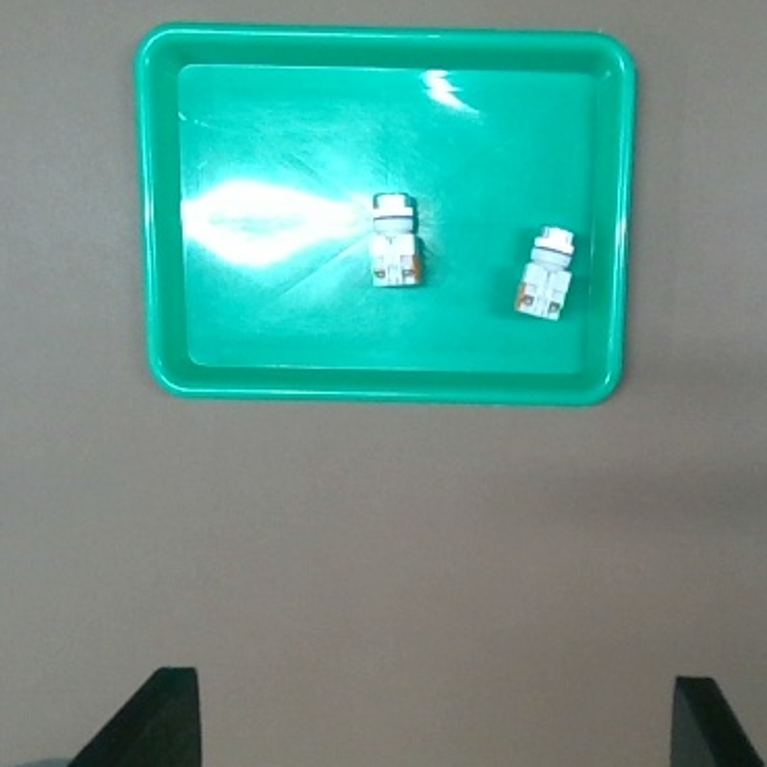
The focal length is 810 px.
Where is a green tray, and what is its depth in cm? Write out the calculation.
Pixel: (276, 129)
Endpoints: (147, 209), (627, 220)
Size in the image = sqrt((627 - 147)^2 + (220 - 209)^2) = 480 px
True size ≈ 33.6 cm
Depth = focal length * true size / size in the image = 810 * 33.6 / 480 = 56.7 cm
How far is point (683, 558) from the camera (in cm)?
62.4
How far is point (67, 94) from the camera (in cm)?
55.8
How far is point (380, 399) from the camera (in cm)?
58.1
